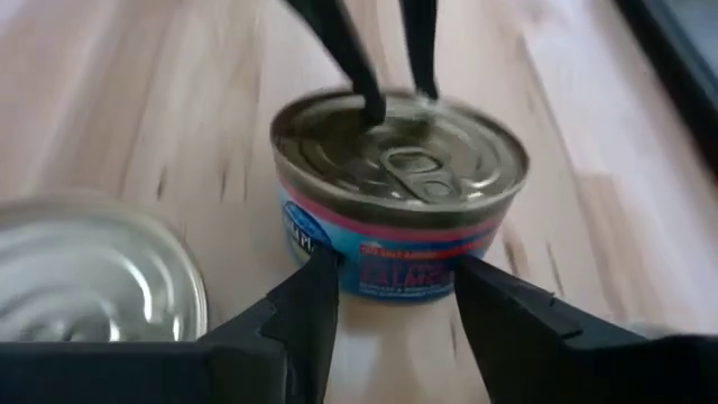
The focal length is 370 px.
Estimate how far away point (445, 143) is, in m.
0.122
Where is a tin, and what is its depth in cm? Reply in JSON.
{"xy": [399, 189], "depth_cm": 10.4}
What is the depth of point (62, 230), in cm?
11.0
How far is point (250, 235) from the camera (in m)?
0.159
